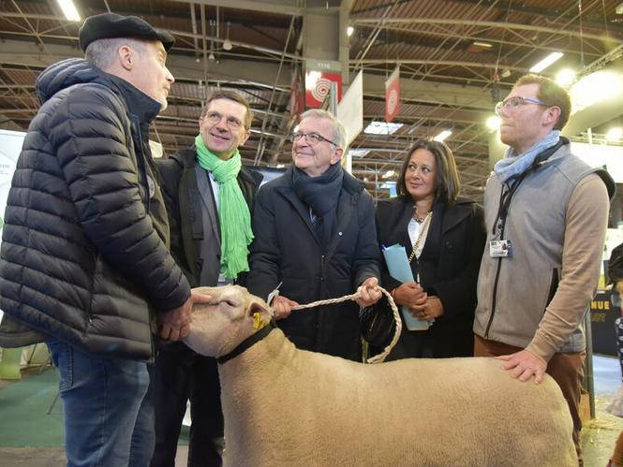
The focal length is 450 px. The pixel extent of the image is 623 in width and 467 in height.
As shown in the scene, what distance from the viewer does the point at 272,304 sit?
1976 millimetres

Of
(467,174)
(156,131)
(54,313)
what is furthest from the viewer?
(467,174)

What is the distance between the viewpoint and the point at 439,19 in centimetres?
906

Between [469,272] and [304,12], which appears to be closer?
[469,272]

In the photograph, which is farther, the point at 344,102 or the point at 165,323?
the point at 344,102

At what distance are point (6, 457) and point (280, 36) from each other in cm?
925

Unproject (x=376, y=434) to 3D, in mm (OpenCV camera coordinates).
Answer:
(220, 687, 1546)

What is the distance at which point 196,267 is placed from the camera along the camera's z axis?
2.09 meters

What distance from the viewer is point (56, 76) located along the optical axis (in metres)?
1.46

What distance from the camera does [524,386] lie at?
5.44ft

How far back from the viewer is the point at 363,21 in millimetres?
8870

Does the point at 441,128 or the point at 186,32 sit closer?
the point at 186,32

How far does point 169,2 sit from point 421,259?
8.92 m

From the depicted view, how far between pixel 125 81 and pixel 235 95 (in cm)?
81

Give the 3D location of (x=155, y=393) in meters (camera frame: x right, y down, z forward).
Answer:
(-0.73, 0.75, 2.11)

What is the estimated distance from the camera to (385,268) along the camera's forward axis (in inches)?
95.5

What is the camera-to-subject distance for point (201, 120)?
238 cm

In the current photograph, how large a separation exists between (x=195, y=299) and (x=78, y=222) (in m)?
0.48

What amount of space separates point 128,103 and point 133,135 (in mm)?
111

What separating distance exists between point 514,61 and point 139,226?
12.2 m

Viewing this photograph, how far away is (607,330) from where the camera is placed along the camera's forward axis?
902 cm

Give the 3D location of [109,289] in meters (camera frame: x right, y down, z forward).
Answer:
(-0.61, 0.17, 1.36)

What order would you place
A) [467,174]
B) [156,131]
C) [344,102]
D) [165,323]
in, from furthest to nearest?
[467,174] → [156,131] → [344,102] → [165,323]
